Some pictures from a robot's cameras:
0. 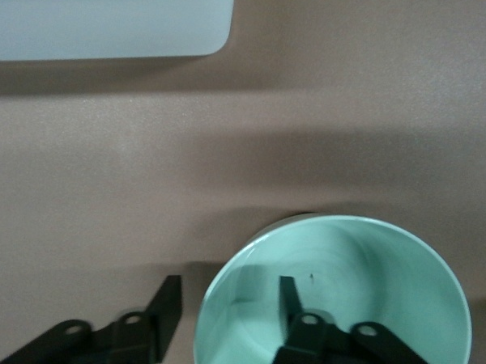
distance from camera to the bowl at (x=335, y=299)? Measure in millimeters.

In camera coordinates, the bowl at (x=335, y=299) has a depth of 178 mm.

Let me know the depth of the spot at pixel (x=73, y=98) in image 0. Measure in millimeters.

Judging by eye, the spot at pixel (x=73, y=98) in image 0 is 159 mm from the camera.

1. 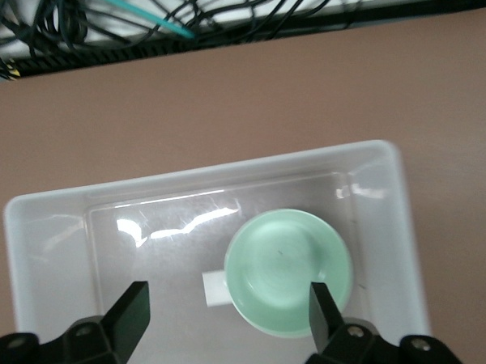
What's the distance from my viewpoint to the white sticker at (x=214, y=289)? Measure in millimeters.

The distance from the camera to the white sticker at (x=214, y=289) comes out to 344 mm.

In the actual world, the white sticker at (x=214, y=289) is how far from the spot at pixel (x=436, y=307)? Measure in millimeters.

The white sticker at (x=214, y=289) and the spot at pixel (x=436, y=307) are 241 mm apart.

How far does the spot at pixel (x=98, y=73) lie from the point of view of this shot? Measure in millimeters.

The spot at pixel (x=98, y=73) appears at a camera distance of 366 mm.

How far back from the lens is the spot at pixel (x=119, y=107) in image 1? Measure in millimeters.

The range from the camera to the spot at pixel (x=119, y=107) in image 1 is 361 mm.

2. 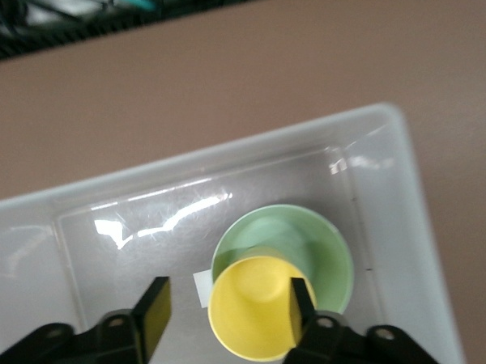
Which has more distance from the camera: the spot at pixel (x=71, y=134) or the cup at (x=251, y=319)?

Of the cup at (x=251, y=319) and the spot at pixel (x=71, y=134), the more distant from the viewpoint is the spot at pixel (x=71, y=134).

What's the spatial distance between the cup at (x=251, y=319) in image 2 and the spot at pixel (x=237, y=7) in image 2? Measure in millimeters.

Measured in 3D, the distance from the cup at (x=251, y=319) in image 2 to the spot at pixel (x=237, y=7) in image 2 is 298 mm.

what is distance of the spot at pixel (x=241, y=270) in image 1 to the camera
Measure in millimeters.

The camera is separated from the spot at pixel (x=241, y=270) in image 1 by 342 mm.

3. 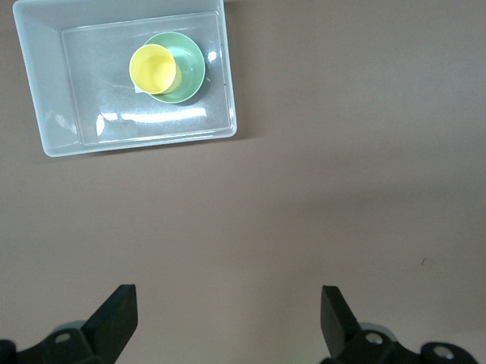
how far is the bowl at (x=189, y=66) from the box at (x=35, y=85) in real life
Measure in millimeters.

The distance from the box at (x=35, y=85) to the bowl at (x=189, y=66) is 256 mm.

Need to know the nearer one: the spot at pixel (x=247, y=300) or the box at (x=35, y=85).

Of the box at (x=35, y=85) and the spot at pixel (x=247, y=300), the one nearer the lens is the box at (x=35, y=85).

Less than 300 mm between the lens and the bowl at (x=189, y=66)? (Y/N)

N

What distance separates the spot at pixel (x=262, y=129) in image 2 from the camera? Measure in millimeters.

The depth of the spot at pixel (x=262, y=129) in image 2 is 313 mm.

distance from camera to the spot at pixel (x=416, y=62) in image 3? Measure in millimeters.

The distance between the lens and the spot at pixel (x=416, y=62) in image 3 is 583 mm.

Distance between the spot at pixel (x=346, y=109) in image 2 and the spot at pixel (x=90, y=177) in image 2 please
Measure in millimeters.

A straight line from the spot at pixel (x=346, y=109) in image 2 to the spot at pixel (x=90, y=177) in image 2 would be 265 mm long.

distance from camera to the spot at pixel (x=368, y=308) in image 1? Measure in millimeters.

The spot at pixel (x=368, y=308) in image 1 sits 334 mm from the camera.

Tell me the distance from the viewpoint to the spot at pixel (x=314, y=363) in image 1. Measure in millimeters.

The distance between the lens and the spot at pixel (x=314, y=363) in image 1 is 84 mm.

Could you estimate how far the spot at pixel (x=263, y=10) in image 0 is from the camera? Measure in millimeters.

Judging by eye, the spot at pixel (x=263, y=10) in image 0 is 153 mm from the camera.

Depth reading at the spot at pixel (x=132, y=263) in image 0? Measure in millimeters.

Judging by eye, the spot at pixel (x=132, y=263) in image 0 is 174 mm from the camera.

